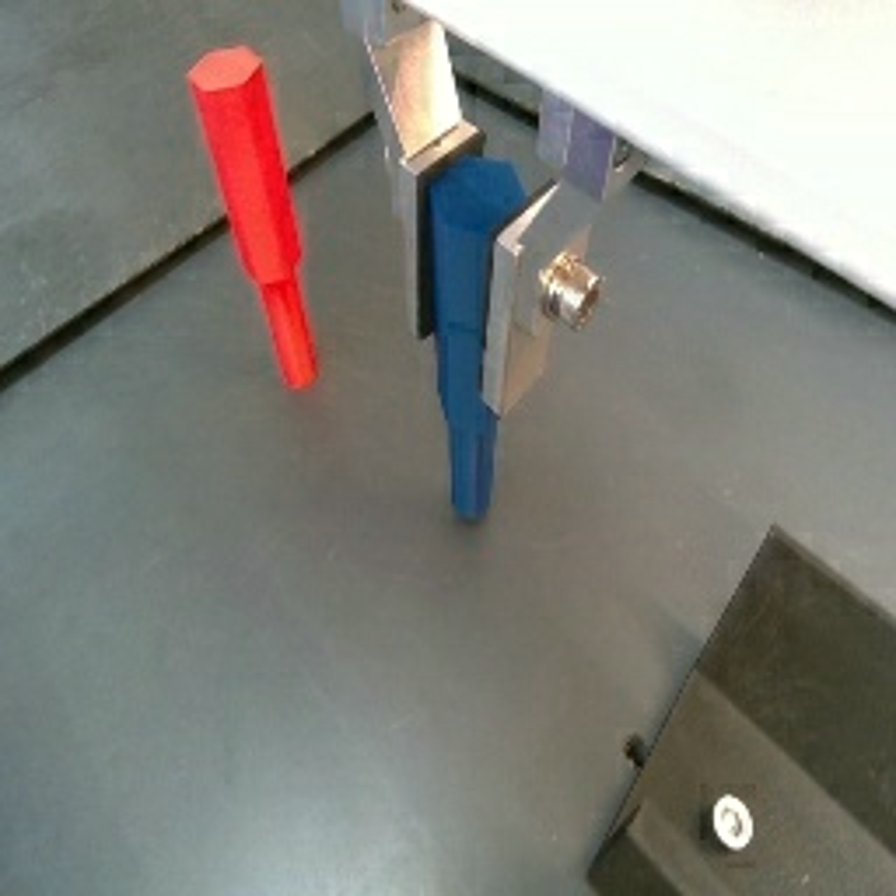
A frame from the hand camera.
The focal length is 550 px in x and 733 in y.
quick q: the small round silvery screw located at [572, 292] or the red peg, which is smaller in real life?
the small round silvery screw

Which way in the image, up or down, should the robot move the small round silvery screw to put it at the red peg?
up

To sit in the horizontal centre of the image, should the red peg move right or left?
right

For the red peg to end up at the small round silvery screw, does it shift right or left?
right

